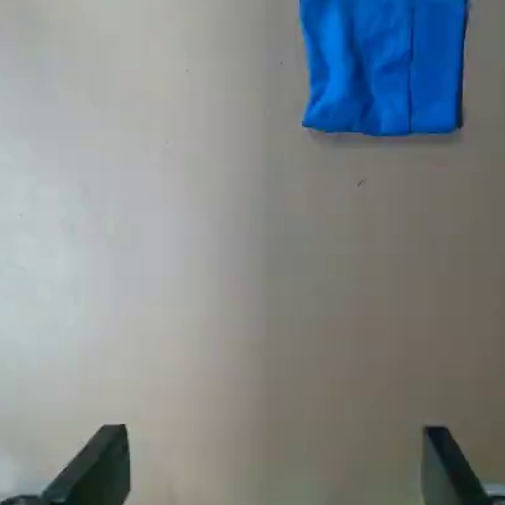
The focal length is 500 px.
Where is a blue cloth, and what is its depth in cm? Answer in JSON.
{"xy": [386, 48], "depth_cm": 52.7}
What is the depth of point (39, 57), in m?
0.545
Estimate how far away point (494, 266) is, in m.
0.591
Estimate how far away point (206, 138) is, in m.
0.562
